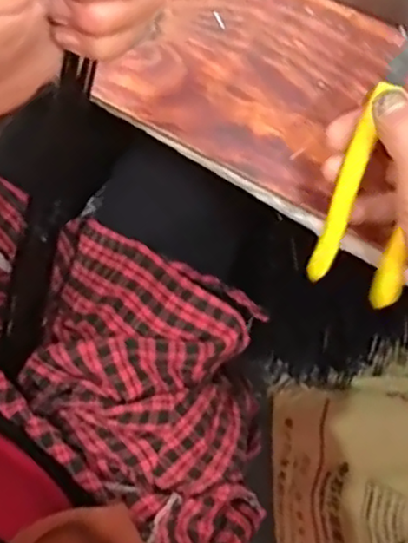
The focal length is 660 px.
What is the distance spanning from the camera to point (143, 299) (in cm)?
54.3

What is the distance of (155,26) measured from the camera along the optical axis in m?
0.398

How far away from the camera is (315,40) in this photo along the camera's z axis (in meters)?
0.401

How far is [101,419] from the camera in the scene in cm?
52.0

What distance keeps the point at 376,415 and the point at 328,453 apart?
99 millimetres

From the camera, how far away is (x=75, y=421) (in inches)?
20.89

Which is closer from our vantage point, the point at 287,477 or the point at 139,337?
the point at 139,337

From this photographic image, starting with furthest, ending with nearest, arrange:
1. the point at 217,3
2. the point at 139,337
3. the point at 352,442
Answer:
the point at 352,442 → the point at 139,337 → the point at 217,3

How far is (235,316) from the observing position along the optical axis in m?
0.548

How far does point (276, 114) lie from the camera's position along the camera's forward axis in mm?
399

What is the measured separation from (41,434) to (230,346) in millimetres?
156

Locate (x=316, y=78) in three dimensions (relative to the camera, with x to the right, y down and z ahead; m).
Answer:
(0.069, -0.120, 0.398)

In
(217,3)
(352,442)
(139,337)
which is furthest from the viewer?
(352,442)

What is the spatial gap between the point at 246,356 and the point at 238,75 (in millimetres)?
809

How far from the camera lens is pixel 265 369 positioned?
115.2 centimetres

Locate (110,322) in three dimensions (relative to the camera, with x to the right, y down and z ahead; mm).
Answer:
(-76, 39, 545)

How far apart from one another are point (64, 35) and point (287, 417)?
36.53 inches

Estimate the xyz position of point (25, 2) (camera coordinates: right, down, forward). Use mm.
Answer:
(-65, -98, 229)

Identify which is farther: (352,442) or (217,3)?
(352,442)

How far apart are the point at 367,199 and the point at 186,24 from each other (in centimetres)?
15.7

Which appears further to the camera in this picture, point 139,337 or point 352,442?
point 352,442

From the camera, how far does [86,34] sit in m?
0.257

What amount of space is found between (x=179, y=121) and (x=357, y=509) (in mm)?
769
